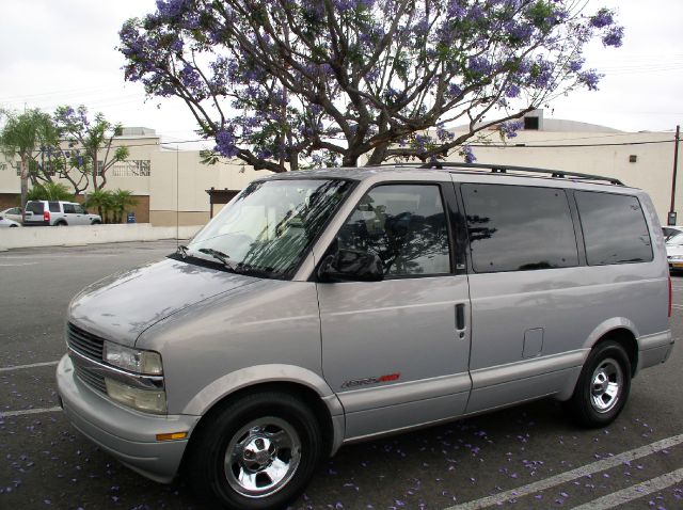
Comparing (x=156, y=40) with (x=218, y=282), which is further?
(x=156, y=40)

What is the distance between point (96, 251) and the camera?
886 inches

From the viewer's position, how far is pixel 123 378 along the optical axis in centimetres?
297

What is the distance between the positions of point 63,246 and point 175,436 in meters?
24.9

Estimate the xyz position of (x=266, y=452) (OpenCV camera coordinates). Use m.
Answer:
(-0.42, 1.10, 3.19)

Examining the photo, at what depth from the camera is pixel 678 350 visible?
24.7 feet

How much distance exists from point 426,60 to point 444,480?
7.56 meters

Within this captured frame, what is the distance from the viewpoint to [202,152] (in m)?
11.8

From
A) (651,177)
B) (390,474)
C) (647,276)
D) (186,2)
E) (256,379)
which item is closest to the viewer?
(256,379)

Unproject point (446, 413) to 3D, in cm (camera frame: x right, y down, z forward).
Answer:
(70, 105, 380)

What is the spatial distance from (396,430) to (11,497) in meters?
2.28

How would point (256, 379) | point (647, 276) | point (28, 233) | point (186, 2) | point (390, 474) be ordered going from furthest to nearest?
point (28, 233) → point (186, 2) → point (647, 276) → point (390, 474) → point (256, 379)

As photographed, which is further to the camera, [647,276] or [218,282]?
[647,276]

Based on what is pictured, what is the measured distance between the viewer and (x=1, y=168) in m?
45.0

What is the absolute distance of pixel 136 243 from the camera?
29047 mm

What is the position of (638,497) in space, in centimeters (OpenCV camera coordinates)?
(186, 152, 360)

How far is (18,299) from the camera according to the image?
10156 mm

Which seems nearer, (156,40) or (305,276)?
(305,276)

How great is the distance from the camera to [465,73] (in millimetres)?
9047

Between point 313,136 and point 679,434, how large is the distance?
7.68m

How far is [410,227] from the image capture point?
3.72m

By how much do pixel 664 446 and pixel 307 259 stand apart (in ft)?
10.6

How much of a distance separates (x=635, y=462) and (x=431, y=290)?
2.04m
